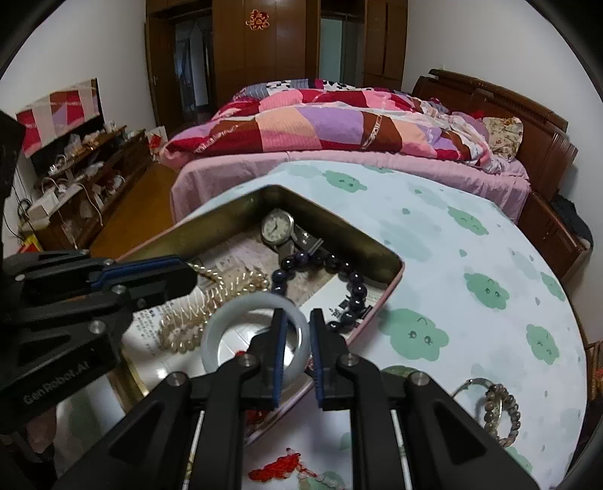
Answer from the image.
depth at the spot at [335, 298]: 18.5 cm.
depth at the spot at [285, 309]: 12.7 cm.
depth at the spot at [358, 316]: 16.3 cm.
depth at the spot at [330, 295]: 18.7 cm.
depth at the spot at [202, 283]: 18.5 cm.
